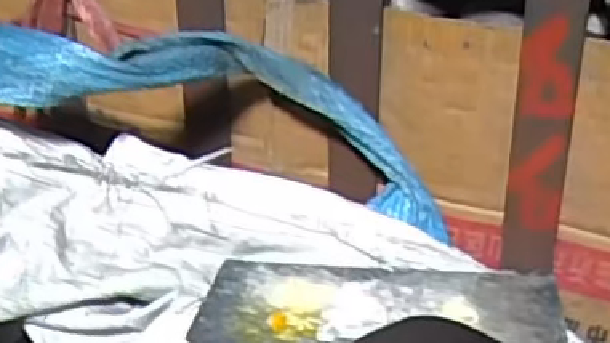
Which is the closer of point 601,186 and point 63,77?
point 63,77

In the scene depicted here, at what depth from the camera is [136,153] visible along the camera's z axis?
2.178ft

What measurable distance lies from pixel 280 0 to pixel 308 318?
228 millimetres

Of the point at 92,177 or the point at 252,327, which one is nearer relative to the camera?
the point at 252,327

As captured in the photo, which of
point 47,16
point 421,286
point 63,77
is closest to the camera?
point 63,77

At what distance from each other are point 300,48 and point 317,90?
49 mm

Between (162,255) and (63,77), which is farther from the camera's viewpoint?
(162,255)

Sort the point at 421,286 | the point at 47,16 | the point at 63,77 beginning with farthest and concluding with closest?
1. the point at 47,16
2. the point at 421,286
3. the point at 63,77

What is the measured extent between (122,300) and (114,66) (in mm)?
171

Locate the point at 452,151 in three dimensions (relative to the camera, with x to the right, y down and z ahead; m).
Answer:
(0.109, -0.015, 0.672)

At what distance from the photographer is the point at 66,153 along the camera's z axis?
64.9 centimetres

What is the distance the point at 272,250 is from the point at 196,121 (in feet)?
0.493

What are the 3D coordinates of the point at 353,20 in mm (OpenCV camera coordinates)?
(34, -108, 643)

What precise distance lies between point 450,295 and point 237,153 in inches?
9.10

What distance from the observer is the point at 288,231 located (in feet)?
2.146

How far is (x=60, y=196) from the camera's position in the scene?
656 millimetres

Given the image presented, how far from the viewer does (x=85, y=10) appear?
2.315 ft

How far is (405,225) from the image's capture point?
64.0 cm

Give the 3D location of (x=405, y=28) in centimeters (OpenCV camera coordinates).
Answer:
(6.9, -9.9, 62.1)

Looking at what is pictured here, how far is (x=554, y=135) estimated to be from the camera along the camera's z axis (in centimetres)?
63.6

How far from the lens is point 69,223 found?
65.1cm

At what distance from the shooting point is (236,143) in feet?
2.458

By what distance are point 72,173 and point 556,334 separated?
354mm
